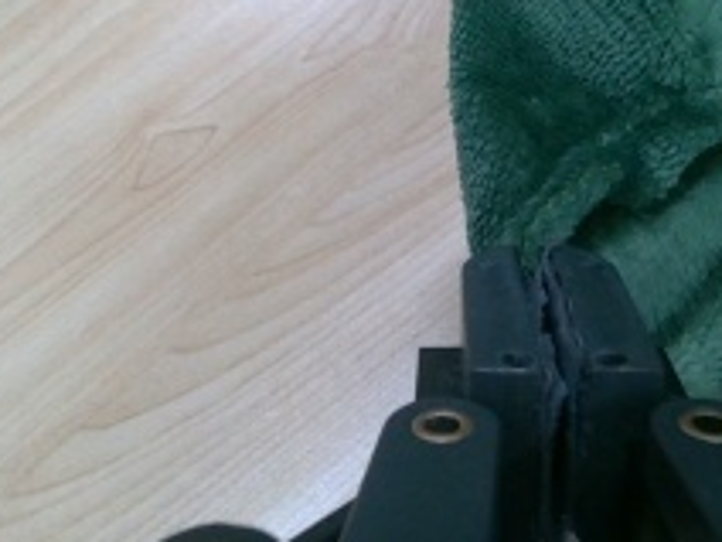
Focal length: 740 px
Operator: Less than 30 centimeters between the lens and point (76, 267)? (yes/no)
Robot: Yes
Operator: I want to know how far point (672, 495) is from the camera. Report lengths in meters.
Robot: Its depth is about 0.061 meters.
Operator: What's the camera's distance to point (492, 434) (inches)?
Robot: I'd estimate 2.7 inches.
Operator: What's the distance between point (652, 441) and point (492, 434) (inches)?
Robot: Around 0.6 inches, point to point.
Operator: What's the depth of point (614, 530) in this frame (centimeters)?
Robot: Estimated at 7.4 centimeters.
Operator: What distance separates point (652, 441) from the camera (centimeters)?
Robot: It's 6.5 centimeters away.
